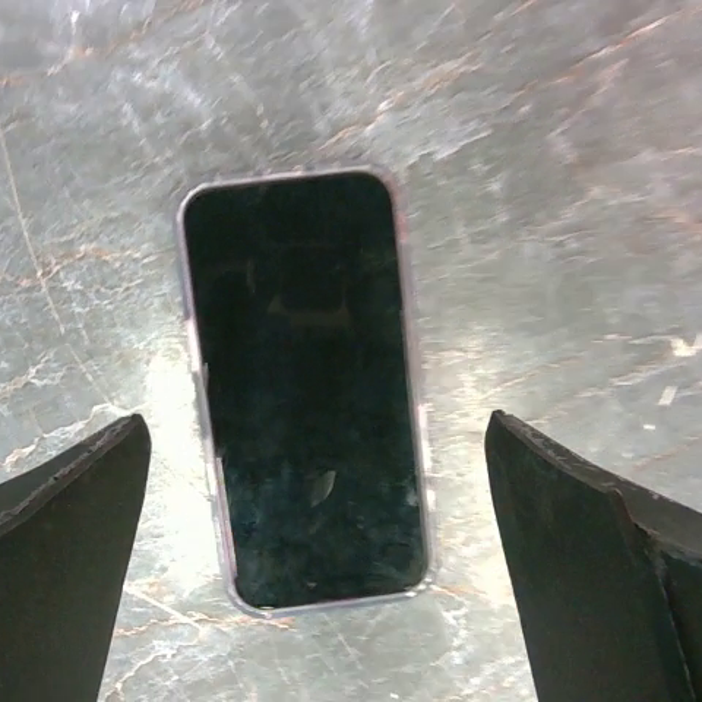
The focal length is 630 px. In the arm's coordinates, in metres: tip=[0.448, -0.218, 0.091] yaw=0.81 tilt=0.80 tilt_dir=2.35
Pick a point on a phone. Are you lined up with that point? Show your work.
Phone: pixel (304, 388)
Going straight down, the gripper lands at: (313, 392)
Gap right in the image: about -0.003 m
Gap up in the image: about 0.001 m
Image right, in the arm's axes = (cos(yaw), sin(yaw)) = (cos(0.81), sin(0.81)) = (0.689, 0.724)
Image up, in the arm's axes = (-sin(yaw), cos(yaw)) = (-0.724, 0.689)
Move = gap right * image right + gap up * image up = -0.003 * (0.689, 0.724) + 0.001 * (-0.724, 0.689) = (-0.003, -0.001) m
New position = tip + move = (0.448, -0.218) + (-0.003, -0.001) = (0.445, -0.219) m
Length of the move = sqrt((-0.003)^2 + (-0.001)^2) = 0.003 m
Lined up (within 0.02 m)? 0.003 < 0.02, so yes
